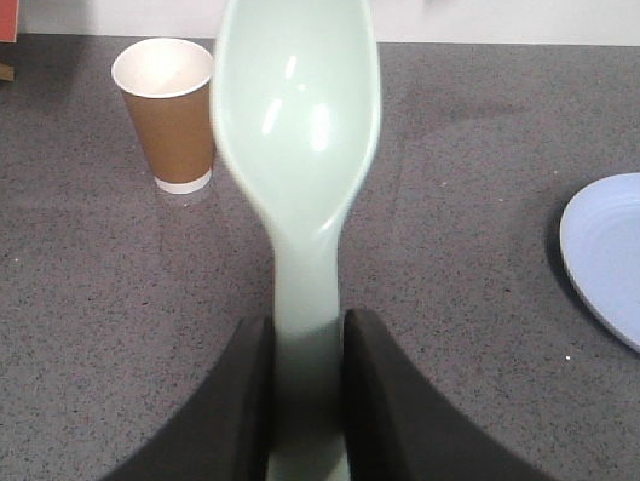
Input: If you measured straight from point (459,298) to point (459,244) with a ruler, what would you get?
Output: Around 6.2 cm, point to point.
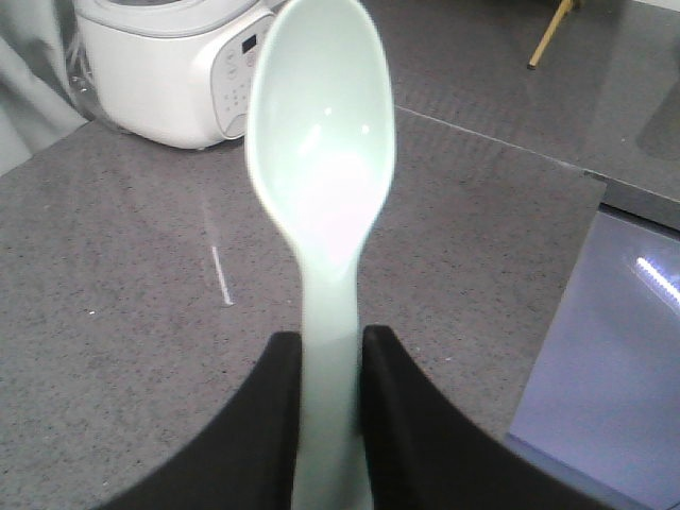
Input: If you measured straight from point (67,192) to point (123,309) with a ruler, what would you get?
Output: Around 20.0 cm, point to point.
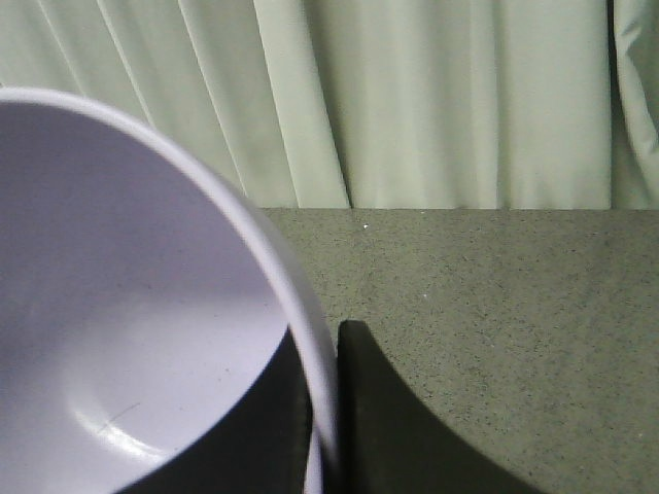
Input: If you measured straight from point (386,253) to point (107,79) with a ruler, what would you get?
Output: Around 52.6 cm, point to point.
